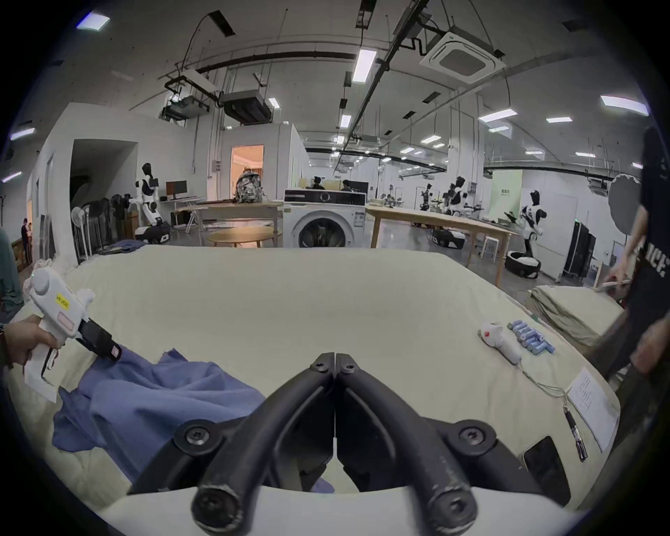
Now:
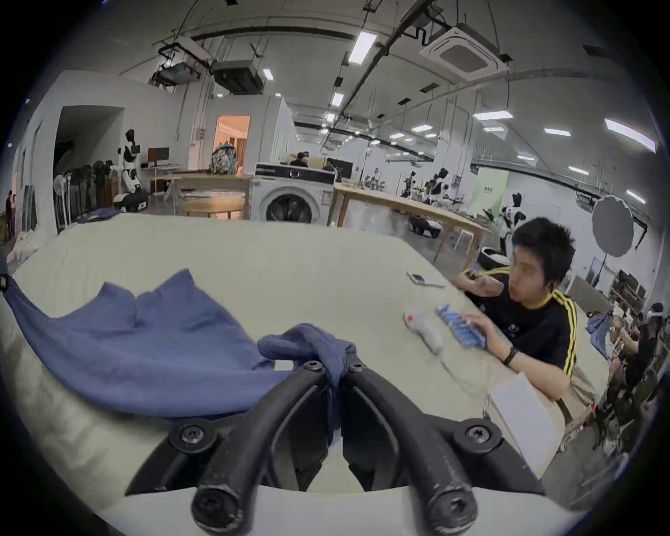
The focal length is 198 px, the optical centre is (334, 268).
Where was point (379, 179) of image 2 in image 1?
[395, 196]
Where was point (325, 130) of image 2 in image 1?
[336, 153]
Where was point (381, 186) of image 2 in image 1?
[399, 202]
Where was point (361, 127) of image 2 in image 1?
[371, 146]
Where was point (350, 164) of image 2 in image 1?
[365, 184]
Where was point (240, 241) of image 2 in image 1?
[286, 270]
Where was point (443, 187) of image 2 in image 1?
[462, 196]
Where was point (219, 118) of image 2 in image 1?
[233, 149]
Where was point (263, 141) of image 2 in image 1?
[278, 169]
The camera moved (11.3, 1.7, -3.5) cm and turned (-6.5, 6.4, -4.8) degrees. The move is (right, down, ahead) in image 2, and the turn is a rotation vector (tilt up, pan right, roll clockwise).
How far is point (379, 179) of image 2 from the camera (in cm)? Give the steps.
Same point in image 1: (395, 196)
Lens distortion: too large to triangulate
Depth ≈ 707.4 cm
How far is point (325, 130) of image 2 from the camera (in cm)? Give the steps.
Same point in image 1: (336, 153)
Lens distortion: too large to triangulate
Depth ≈ 649.0 cm
